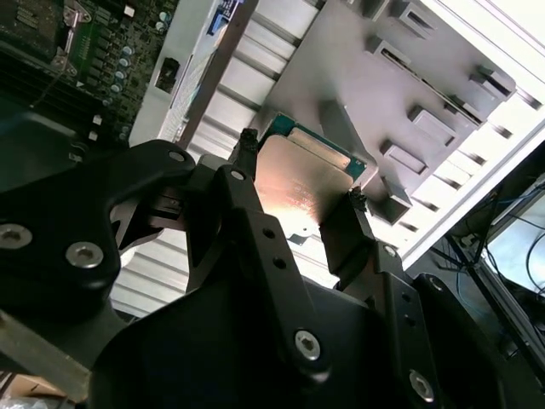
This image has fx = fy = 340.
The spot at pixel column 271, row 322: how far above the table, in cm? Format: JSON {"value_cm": 32.8}
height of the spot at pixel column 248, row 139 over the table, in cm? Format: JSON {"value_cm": 23.7}
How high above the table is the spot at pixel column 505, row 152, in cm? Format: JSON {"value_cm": 0.0}
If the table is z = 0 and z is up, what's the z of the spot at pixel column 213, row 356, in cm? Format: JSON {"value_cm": 33.4}
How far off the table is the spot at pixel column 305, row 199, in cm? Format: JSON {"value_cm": 24.0}
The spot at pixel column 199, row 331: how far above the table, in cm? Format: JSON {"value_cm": 32.9}
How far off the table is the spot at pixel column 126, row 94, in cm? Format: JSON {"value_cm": 1.6}
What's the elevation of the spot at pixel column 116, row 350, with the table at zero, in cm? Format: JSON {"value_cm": 33.6}
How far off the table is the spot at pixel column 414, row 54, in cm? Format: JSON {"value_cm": 0.0}
